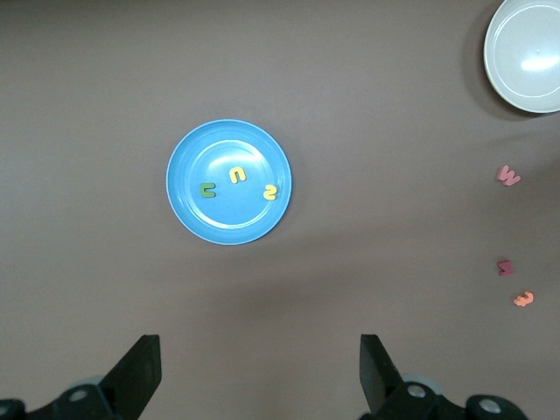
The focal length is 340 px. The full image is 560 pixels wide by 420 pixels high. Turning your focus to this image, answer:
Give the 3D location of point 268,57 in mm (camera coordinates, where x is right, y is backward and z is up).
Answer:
(-23, -535, 248)

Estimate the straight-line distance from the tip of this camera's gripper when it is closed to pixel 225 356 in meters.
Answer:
0.47

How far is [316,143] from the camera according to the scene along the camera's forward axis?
552mm

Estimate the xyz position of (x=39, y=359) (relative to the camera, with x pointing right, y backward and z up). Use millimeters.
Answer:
(-423, -585, -253)

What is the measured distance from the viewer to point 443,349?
0.60 m

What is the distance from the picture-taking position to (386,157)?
55.7 cm

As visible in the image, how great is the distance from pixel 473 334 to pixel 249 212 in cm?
45.1

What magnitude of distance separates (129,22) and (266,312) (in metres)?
0.52

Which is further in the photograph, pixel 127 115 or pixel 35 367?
pixel 35 367

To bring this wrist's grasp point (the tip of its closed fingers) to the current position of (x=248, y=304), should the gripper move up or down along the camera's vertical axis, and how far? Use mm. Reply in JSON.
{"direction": "down", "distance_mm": 92}

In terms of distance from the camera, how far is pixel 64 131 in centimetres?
54.2

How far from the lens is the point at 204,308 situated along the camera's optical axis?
58.0 cm

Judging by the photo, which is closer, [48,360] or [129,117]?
[129,117]

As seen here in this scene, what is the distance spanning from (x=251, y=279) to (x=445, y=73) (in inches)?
18.30

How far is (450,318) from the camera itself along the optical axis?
59.2 centimetres

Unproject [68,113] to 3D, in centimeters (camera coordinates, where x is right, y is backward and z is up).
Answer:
(-34.3, -53.9, 16.1)

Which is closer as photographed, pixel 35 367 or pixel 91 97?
pixel 91 97

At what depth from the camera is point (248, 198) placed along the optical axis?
1.814 feet

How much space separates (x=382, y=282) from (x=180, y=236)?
1.153 feet

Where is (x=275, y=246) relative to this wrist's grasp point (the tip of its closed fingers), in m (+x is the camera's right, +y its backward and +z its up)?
(-0.002, -0.406, 0.008)

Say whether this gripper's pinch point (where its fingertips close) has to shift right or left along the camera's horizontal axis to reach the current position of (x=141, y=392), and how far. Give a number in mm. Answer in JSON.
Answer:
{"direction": "left", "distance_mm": 44}

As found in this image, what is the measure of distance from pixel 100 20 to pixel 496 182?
2.270 ft

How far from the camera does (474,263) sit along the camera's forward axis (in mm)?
582

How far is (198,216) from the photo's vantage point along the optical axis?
55.2 centimetres

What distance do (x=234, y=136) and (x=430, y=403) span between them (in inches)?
19.29
